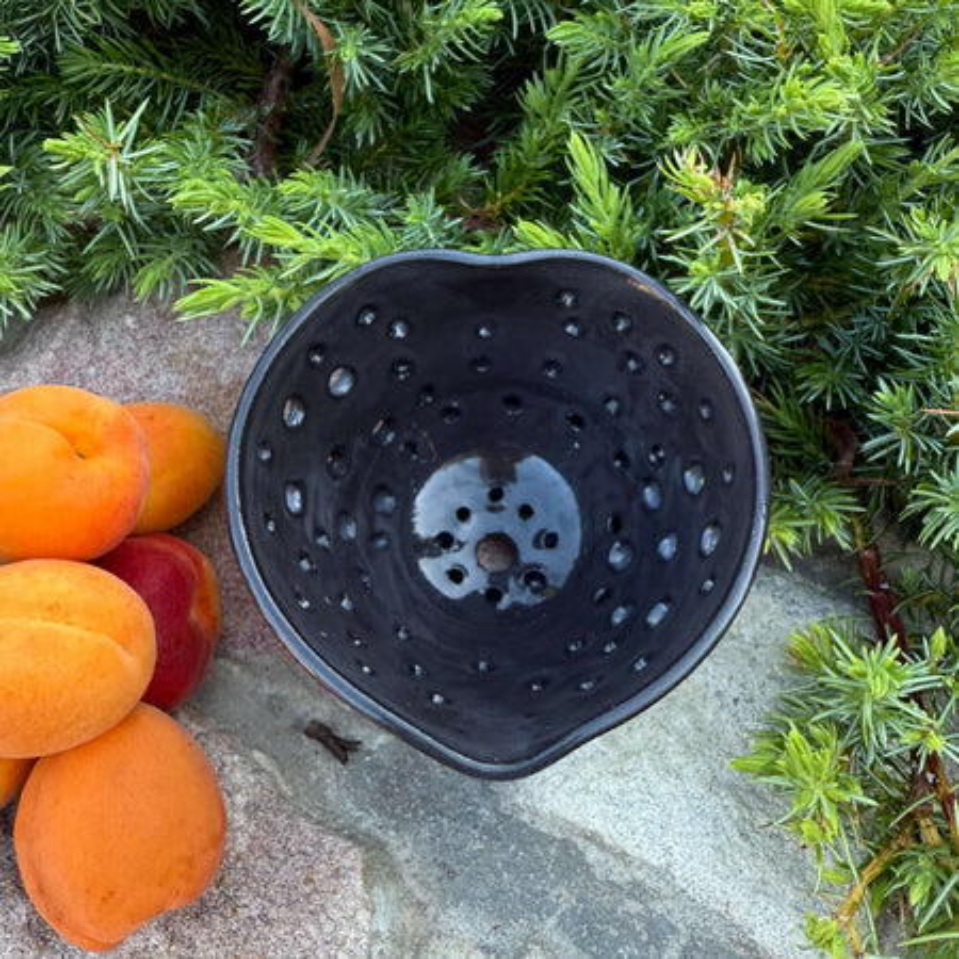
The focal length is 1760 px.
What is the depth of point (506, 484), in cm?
48.4
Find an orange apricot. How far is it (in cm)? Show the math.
Position in the image: (177, 463)
Edges: (169, 529), (180, 405)
Size in pixels = sqrt((180 - 169)^2 + (529 - 405)^2) = 124 px
Physical size ≈ 3.3 cm
Depth = focal length * physical size / size in pixels = 1760 * 3.3 / 124 = 46.8 cm
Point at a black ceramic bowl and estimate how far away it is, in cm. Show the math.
Position in the image: (495, 499)
Edges: (231, 448), (759, 546)
Size in pixels = sqrt((759 - 231)^2 + (546 - 448)^2) = 537 px
Physical size ≈ 13.7 cm
Depth = focal length * physical size / size in pixels = 1760 * 13.7 / 537 = 44.9 cm
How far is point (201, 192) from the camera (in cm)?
43.0
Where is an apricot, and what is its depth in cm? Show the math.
Position in the image: (171, 610)
Edges: (154, 533), (190, 695)
Size in pixels = sqrt((190 - 154)^2 + (695 - 533)^2) = 166 px
Physical size ≈ 4.3 cm
Depth = focal length * physical size / size in pixels = 1760 * 4.3 / 166 = 45.6 cm
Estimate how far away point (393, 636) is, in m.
0.452
